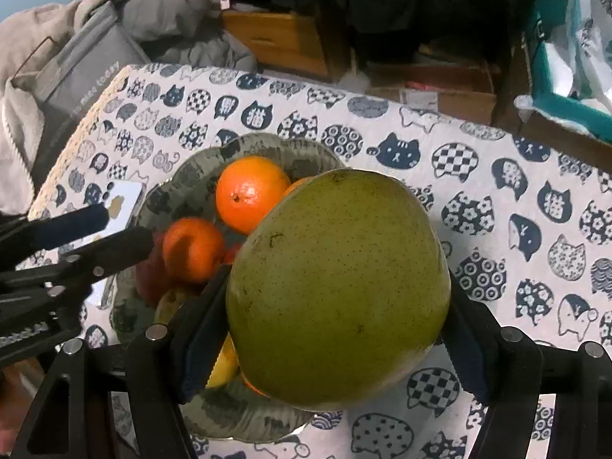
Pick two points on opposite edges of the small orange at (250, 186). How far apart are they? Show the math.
Actual size: about 6.1 cm
Edge pixels: (221, 218), (272, 162)
Size in pixels = sqrt((272 - 221)^2 + (218 - 162)^2) = 76 px
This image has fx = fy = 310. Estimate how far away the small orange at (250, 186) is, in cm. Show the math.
Distance = focal length * actual size / size in pixels = 310 * 6.1 / 76 = 24.9 cm
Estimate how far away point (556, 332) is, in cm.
17.7
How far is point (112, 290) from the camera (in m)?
0.267
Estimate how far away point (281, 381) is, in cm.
7.8
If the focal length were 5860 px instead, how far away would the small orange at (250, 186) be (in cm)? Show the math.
Distance = focal length * actual size / size in pixels = 5860 * 6.1 / 76 = 470.3 cm
